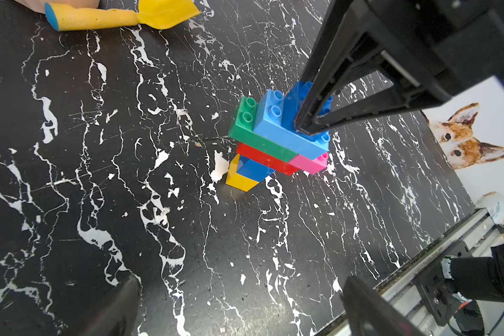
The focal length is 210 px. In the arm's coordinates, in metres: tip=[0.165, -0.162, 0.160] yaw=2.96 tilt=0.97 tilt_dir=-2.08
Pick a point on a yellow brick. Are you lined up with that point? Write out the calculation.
Yellow brick: at (238, 181)
Going straight down, the gripper lands at: (182, 279)
Gap right in the picture ≈ 0.052 m
Gap up in the picture ≈ 0.102 m
Picture right, in the arm's axes = (cos(yaw), sin(yaw)) = (cos(2.96), sin(2.96)) = (-0.984, 0.181)
Picture up, in the arm's axes = (-sin(yaw), cos(yaw)) = (-0.181, -0.984)
Move = gap right · picture right + gap up · picture up = 0.052 · (-0.984, 0.181) + 0.102 · (-0.181, -0.984) = (-0.070, -0.091) m
New position = tip + move = (0.165, -0.162) + (-0.070, -0.091) = (0.095, -0.253) m
Distance to move = √((-0.070)² + (-0.091)²) = 0.115 m
Lined up (within 0.02 m)? 0.115 ≥ 0.02, so no
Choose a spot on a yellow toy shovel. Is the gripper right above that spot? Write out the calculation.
Yellow toy shovel: at (166, 6)
Going straight down, the gripper lands at: (182, 279)
Gap right in the picture ≈ -0.067 m
Gap up in the picture ≈ 0.360 m
Picture right, in the arm's axes = (cos(yaw), sin(yaw)) = (cos(2.96), sin(2.96)) = (-0.984, 0.181)
Picture up, in the arm's axes = (-sin(yaw), cos(yaw)) = (-0.181, -0.984)
Move = gap right · picture right + gap up · picture up = -0.067 · (-0.984, 0.181) + 0.360 · (-0.181, -0.984) = (0.001, -0.366) m
New position = tip + move = (0.165, -0.162) + (0.001, -0.366) = (0.166, -0.528) m
Distance to move = √(0.001² + (-0.366)²) = 0.366 m
Lined up (within 0.02 m)? 0.366 ≥ 0.02, so no
